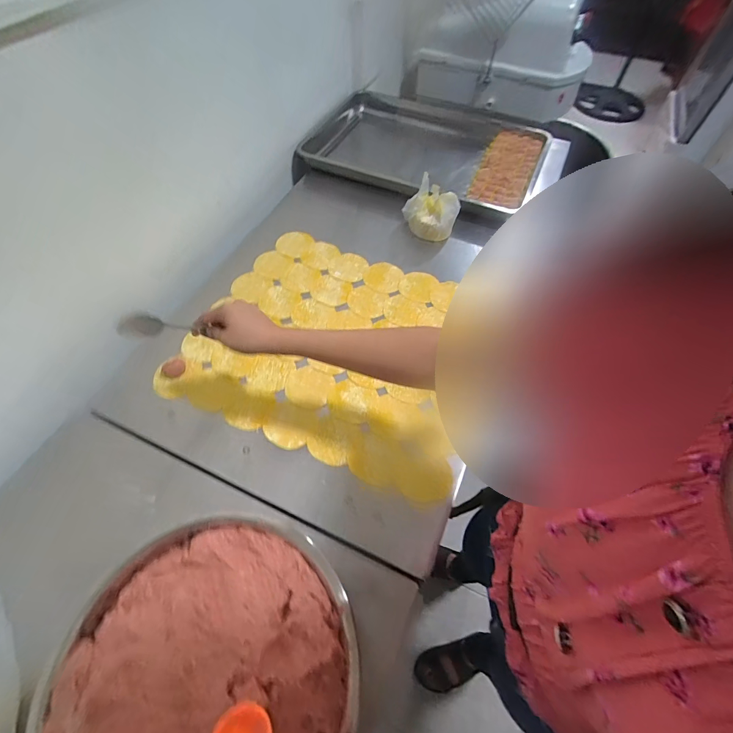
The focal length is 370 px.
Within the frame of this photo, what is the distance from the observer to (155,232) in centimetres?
94.9

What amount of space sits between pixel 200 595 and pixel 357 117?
1238 mm

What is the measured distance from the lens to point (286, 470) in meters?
0.556

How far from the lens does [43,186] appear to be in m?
0.870

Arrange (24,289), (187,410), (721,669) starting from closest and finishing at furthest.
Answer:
(721,669), (187,410), (24,289)

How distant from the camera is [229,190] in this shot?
3.047 feet

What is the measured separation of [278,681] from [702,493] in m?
0.352

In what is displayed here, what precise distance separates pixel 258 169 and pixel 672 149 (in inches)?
75.87

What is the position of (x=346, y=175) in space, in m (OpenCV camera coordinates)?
(-0.051, -0.475, 0.918)

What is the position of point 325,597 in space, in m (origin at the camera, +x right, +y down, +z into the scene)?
(-0.042, 0.236, 0.378)

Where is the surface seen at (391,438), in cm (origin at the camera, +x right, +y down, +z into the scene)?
(4.0, 11.3, 58.3)

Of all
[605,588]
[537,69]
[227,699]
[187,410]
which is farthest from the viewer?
[537,69]

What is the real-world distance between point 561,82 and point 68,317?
59.02 inches

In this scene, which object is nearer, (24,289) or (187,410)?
(187,410)

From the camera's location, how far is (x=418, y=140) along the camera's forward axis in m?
1.136

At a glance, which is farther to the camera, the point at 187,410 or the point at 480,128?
the point at 480,128

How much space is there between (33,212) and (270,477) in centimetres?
91.2

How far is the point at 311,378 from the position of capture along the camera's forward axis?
637 mm

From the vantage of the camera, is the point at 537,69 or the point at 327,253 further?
the point at 537,69

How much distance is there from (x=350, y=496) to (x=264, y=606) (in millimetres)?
195

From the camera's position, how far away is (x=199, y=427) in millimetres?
591

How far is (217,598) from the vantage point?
0.366 m

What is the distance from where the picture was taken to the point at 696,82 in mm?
1715
